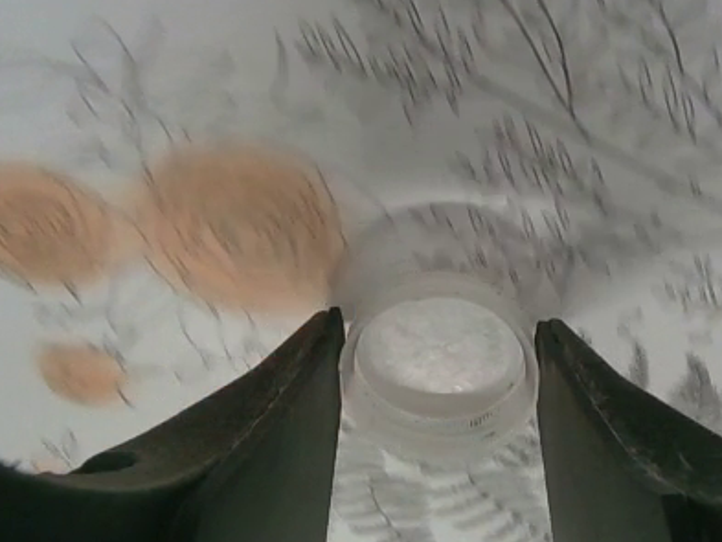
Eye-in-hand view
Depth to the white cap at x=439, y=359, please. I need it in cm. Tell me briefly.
The white cap at x=439, y=359 lies at roughly 15.2 cm from the camera.
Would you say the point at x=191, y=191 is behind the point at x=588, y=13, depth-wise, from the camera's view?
Yep.
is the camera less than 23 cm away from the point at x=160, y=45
Yep.
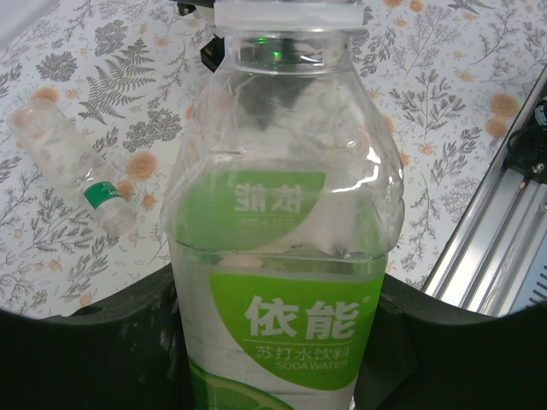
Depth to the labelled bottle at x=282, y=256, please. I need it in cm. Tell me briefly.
The labelled bottle at x=282, y=256 lies at roughly 8.0 cm from the camera.
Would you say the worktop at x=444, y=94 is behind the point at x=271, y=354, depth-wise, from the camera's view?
Yep.
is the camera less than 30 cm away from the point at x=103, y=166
Nope.
